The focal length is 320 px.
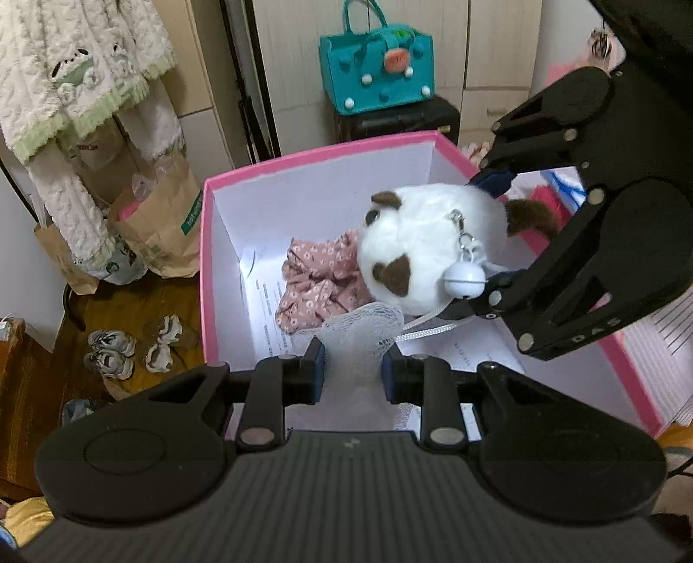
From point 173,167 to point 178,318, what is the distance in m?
0.50

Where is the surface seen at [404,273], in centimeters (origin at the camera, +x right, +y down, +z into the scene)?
(2.5, 0.2, 14.6)

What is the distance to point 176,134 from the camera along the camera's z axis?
35.75 inches

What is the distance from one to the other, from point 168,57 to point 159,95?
0.556ft

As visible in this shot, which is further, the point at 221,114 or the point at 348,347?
the point at 221,114

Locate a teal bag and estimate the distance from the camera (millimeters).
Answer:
[377,61], 698 millimeters

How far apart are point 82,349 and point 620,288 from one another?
1.46 m

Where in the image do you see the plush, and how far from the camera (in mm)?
(416, 247), 146 mm

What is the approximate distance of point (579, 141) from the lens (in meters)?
0.11

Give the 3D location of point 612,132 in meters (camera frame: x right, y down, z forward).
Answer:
(0.114, -0.058, 0.095)

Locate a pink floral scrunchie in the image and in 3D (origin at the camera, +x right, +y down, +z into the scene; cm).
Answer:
(316, 282), at (-2.6, 1.2, 25.6)

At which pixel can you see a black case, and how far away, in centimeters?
(399, 119), 80.4 centimeters

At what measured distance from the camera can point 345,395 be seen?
14.2 cm

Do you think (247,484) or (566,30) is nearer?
(247,484)

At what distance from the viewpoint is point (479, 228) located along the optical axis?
146mm

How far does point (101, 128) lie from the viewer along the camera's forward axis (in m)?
0.77

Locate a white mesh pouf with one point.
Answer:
(362, 329)

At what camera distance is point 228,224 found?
0.876 ft

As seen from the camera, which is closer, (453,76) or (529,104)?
(529,104)

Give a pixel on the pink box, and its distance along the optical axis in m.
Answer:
[303, 158], 0.246 m

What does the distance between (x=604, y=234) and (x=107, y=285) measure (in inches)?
62.46

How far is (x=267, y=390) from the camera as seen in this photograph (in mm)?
86

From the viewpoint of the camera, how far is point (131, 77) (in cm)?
57.9
